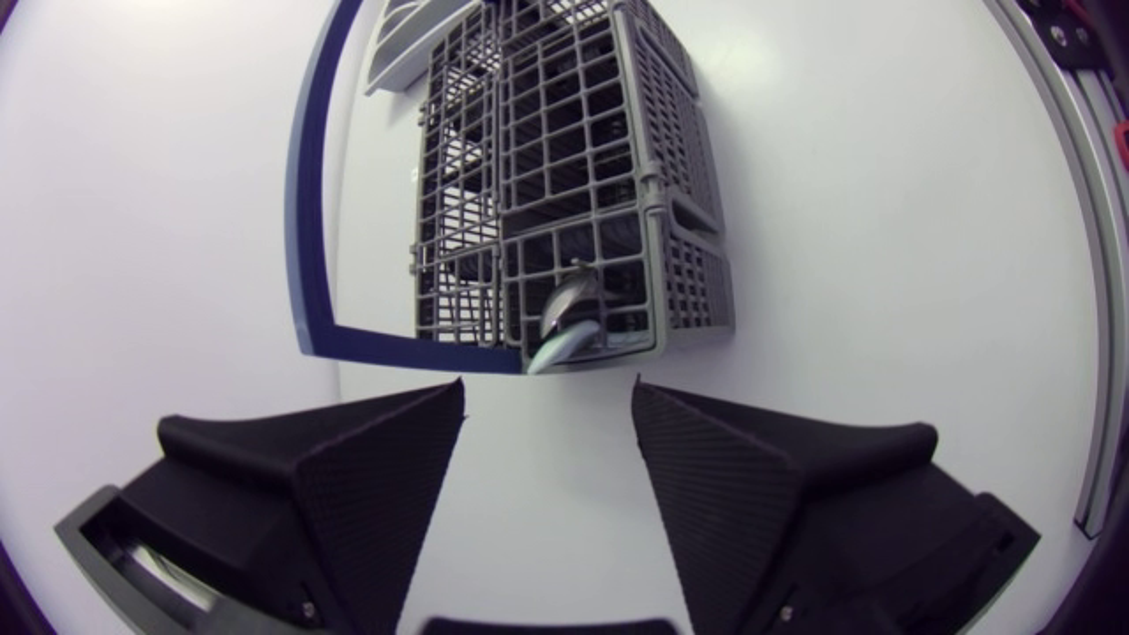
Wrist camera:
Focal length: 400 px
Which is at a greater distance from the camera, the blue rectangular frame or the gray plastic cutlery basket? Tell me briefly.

the gray plastic cutlery basket

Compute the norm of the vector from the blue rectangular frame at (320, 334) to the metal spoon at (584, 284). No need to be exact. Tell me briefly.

Looks like 9 cm.

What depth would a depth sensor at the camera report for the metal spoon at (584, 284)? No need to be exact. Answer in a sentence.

That's 14 cm.

